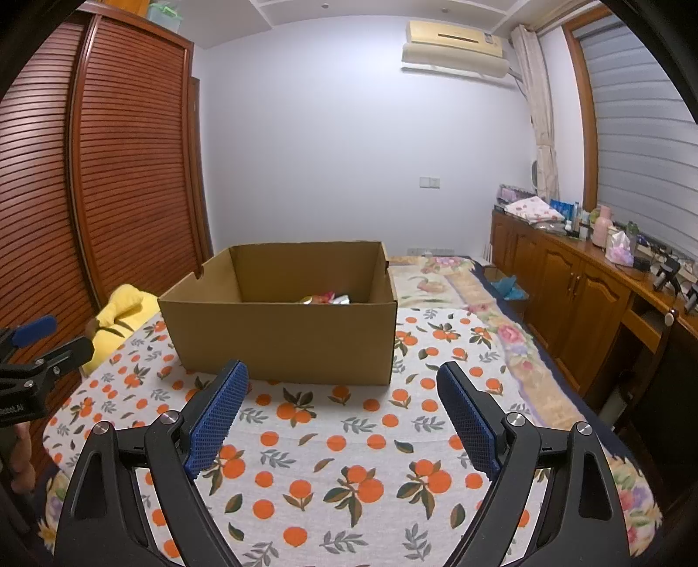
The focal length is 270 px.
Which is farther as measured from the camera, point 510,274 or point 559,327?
point 510,274

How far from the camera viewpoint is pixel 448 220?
2.08 metres

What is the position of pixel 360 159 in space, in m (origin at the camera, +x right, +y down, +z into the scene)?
(0.145, -1.011, 1.925)

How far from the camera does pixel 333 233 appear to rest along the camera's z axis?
2.20 m

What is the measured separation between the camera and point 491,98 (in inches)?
61.49

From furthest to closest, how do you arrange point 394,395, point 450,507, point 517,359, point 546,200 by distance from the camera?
point 546,200
point 517,359
point 394,395
point 450,507

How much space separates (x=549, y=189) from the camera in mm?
1438

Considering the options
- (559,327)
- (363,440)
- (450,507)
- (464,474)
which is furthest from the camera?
(559,327)

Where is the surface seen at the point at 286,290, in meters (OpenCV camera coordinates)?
(-0.110, 0.002, 0.524)

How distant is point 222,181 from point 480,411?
245.7 cm

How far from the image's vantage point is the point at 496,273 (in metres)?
1.87

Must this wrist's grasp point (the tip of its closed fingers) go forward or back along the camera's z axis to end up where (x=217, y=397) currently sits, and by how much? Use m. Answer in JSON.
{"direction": "back", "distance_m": 0.047}

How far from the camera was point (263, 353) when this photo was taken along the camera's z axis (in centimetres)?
31.1

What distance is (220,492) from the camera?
18.4 centimetres

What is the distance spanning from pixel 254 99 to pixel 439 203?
177.2 cm

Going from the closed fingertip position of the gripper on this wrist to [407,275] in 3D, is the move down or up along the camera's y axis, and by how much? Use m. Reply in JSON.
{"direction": "up", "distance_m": 0.107}

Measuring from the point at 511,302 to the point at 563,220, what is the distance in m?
0.68

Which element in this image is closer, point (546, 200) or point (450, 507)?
point (450, 507)

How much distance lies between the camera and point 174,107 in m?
0.89

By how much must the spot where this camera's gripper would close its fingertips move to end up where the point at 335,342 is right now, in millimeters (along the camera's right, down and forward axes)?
(-8, 23, 166)

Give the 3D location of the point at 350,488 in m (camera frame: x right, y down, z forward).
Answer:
(0.008, 0.184, 0.198)

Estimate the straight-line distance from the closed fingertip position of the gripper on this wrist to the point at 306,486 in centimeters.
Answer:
16.8

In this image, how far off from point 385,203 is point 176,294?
1955mm

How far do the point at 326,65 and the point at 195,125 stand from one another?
1.18 metres

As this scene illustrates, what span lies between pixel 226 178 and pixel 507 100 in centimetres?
255.6

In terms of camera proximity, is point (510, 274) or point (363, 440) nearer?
point (363, 440)

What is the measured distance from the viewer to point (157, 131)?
0.82 meters
